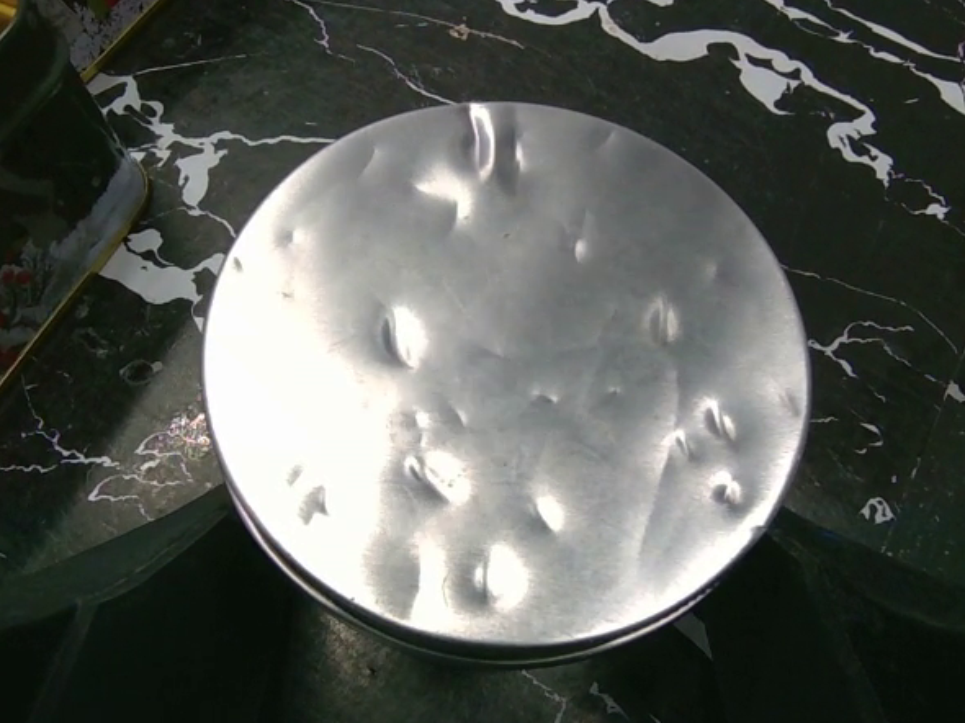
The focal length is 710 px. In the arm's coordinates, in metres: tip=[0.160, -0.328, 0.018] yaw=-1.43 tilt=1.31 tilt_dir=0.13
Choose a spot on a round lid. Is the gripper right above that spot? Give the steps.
Round lid: pixel (509, 383)
Going straight down, the gripper lands at: (493, 478)
Error right in the picture ~ -0.001 m
Error up in the picture ~ -0.007 m (as if seen from straight overhead; perspective puts the point's pixel above the landing spot)
Picture right, in the arm's axes = (cos(yaw), sin(yaw)) = (cos(-1.43), sin(-1.43)) = (0.140, -0.990)
Picture up, in the arm's axes = (-sin(yaw), cos(yaw)) = (0.990, 0.140)
Move = error right * picture right + error up * picture up = -0.001 * (0.140, -0.990) + (-0.007) * (0.990, 0.140) = (-0.007, 0.000) m
Goal = tip + move = (0.160, -0.328) + (-0.007, 0.000) = (0.153, -0.328) m
Length of the move = sqrt((-0.007)**2 + 0.000**2) = 0.007 m
Lined up (within 0.02 m)? 0.007 < 0.02, so yes
